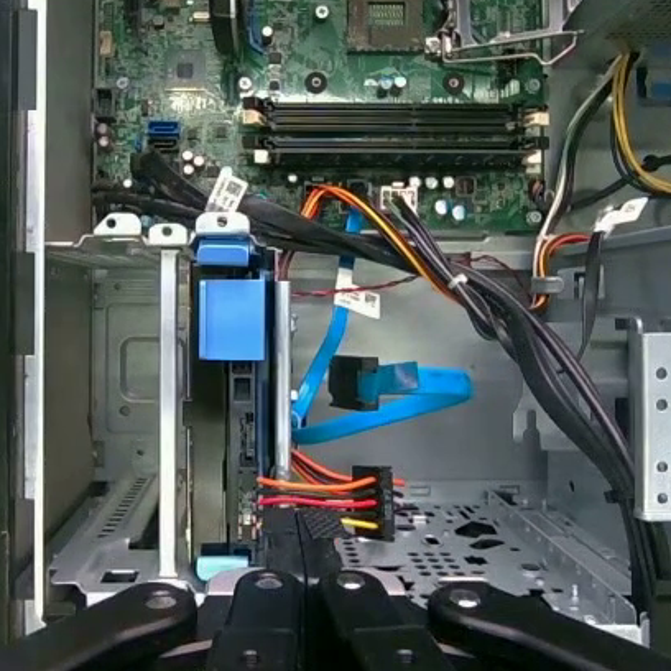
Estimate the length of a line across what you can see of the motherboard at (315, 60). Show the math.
True size: about 24.0 cm
Endpoints: (97, 60), (538, 60)
Apparent size = 538 - 97 = 441 px
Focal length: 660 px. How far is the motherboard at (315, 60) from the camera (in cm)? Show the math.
Depth = focal length * true size / apparent size = 660 * 24.0 / 441 = 35.9 cm
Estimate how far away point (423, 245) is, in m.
0.302
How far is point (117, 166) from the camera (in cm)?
35.5
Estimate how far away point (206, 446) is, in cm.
21.7
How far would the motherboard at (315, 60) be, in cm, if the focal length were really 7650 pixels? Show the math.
Depth = focal length * true size / apparent size = 7650 * 24.0 / 441 = 416.3 cm
